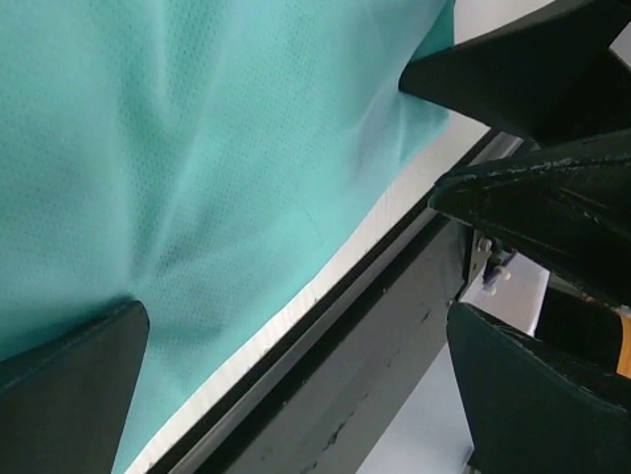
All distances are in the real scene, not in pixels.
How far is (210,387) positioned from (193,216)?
8.2cm

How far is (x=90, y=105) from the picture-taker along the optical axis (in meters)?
0.10

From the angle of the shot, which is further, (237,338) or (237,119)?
(237,338)

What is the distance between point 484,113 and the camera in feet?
0.82

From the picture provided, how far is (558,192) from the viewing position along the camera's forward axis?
16.7cm

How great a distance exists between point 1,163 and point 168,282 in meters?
0.06

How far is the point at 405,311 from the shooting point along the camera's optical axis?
343 mm

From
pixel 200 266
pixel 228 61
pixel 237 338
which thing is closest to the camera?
pixel 228 61

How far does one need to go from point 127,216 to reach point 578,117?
215 millimetres

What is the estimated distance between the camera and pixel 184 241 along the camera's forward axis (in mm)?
148

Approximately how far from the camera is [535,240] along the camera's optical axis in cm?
18.1

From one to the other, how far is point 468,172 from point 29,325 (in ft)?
0.44

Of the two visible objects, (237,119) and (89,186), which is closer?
(89,186)

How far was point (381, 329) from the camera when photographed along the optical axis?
32.0cm

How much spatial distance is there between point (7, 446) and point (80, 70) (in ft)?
0.23

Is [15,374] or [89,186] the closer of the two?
[15,374]

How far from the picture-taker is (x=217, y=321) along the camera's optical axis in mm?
174

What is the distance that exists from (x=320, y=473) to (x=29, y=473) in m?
0.24

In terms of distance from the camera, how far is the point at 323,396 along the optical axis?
0.28 metres

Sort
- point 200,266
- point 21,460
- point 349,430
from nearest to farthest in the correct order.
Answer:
point 21,460
point 200,266
point 349,430

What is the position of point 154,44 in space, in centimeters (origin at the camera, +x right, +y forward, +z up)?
(-3.5, 11.1, 4.1)

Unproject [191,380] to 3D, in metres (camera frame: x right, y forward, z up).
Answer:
(-0.042, 0.174, -0.049)

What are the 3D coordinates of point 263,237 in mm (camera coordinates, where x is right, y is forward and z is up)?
(-18, 181, 0)
